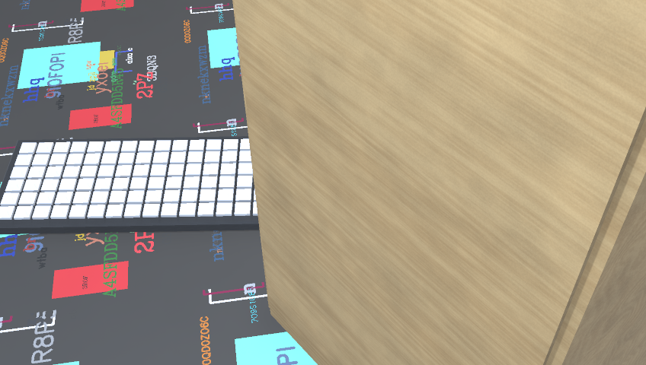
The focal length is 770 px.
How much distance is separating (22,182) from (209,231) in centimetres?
21.3

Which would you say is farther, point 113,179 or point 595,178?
point 113,179

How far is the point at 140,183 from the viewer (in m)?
0.822

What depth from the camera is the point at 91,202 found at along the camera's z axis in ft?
2.638

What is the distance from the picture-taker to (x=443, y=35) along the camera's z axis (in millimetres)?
331

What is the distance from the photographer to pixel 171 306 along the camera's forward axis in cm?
73.6

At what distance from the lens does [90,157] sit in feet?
2.785

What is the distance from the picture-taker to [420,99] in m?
0.368

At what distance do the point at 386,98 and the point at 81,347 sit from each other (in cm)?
45.1

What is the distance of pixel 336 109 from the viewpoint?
17.20 inches

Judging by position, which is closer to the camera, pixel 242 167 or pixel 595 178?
pixel 595 178

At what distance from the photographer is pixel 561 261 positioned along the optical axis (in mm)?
344

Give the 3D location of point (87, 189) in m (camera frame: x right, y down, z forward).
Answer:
(-0.251, 0.008, 0.817)

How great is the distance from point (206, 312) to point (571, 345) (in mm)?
424

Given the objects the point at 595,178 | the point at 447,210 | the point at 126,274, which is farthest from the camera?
the point at 126,274

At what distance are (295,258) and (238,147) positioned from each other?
28.6 centimetres

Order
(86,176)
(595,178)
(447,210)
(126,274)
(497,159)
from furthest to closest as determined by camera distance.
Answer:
(86,176), (126,274), (447,210), (497,159), (595,178)

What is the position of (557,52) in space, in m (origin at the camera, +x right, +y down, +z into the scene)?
(0.087, -0.048, 0.286)

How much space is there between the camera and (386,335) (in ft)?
1.767

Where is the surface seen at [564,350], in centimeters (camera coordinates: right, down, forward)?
(12.1, 8.4, 38.4)

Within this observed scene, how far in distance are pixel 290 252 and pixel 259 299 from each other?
0.150m

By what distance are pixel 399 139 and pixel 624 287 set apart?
0.441 ft
